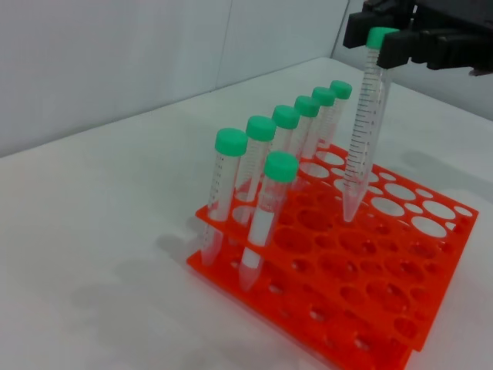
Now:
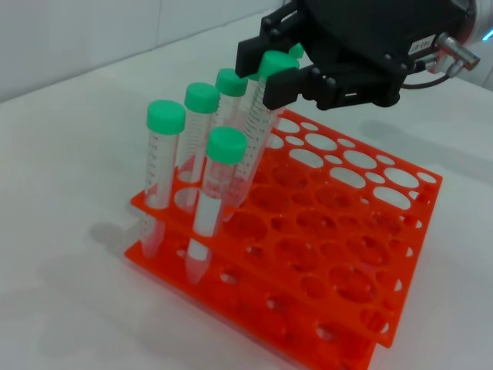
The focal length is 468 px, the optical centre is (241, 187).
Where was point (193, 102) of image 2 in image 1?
[253, 131]
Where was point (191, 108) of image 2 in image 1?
[251, 136]
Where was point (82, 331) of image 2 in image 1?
[149, 321]
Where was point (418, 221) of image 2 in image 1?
[453, 248]
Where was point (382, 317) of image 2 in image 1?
[415, 325]
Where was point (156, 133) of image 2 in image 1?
[223, 155]
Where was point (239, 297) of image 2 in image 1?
[285, 305]
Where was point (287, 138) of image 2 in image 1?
[332, 169]
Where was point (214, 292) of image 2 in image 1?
[263, 299]
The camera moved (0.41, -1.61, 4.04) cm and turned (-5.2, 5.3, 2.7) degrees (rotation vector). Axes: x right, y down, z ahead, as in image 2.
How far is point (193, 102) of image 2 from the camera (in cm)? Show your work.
In image 1: (253, 131)
Lens distortion: small
With the camera's turn undone = (253, 131) rotated by (5.2, -5.3, -2.7) degrees = (206, 88)
Parallax in y = 88 − 102 = -14 px
Pixels from centre = 88 − 187 = -99 px
Depth = (focal length × move down − pixels from centre × move ahead) ÷ parallax = (468 × (-1.61) − (-99) × 4.04) ÷ (-14) = (-753.48 − (-399.96)) ÷ (-14) = -353.52 ÷ (-14) = 25.3 cm
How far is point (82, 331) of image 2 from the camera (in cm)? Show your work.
In image 1: (149, 321)
Lens distortion: small
With the camera's turn undone = (149, 321) rotated by (5.2, -5.3, -2.7) degrees = (111, 284)
Parallax in y = 284 − 331 = -47 px
Pixels from centre = 284 − 187 = 97 px
Depth = (focal length × move down − pixels from centre × move ahead) ÷ parallax = (468 × (-1.61) − 97 × 4.04) ÷ (-47) = (-753.48 − 391.88) ÷ (-47) = -1145.36 ÷ (-47) = 24.4 cm
